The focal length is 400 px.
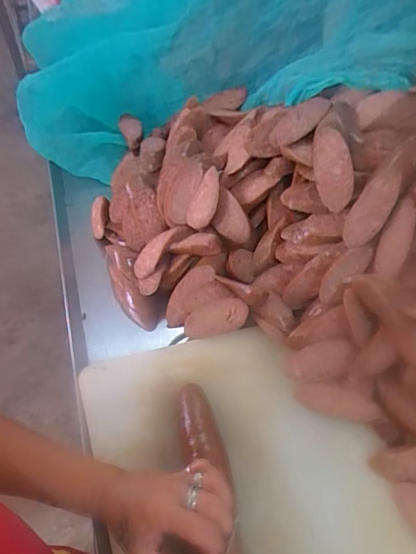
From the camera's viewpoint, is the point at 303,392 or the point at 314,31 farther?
the point at 314,31

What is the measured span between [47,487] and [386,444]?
1.116 ft

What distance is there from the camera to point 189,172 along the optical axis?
0.573 metres

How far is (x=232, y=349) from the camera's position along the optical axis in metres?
0.466

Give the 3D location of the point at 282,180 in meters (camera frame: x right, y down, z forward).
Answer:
(0.090, -0.094, 0.546)

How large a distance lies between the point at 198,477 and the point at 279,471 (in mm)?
106

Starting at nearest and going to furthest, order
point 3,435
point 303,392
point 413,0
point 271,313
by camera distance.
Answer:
1. point 3,435
2. point 303,392
3. point 271,313
4. point 413,0

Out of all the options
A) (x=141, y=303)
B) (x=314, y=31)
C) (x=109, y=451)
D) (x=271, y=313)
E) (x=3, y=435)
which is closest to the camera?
(x=3, y=435)

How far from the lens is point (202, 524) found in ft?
0.845

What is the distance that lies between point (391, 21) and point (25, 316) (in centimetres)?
152.0

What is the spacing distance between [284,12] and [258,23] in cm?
3.7

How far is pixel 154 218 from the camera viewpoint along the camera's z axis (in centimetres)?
57.9

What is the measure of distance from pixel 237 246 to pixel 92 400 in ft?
0.862

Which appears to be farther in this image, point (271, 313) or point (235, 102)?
point (235, 102)

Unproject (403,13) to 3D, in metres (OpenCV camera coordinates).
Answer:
(0.233, -0.280, 0.612)

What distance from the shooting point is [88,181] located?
76.3cm

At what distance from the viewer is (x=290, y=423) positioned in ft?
1.292

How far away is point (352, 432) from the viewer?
15.16 inches

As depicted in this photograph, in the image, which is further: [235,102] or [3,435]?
[235,102]

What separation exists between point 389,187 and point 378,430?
254mm

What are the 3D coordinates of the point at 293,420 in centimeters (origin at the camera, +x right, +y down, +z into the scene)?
(9.1, 15.8, 39.7)

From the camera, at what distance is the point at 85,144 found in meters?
0.748

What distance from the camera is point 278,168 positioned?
1.807ft
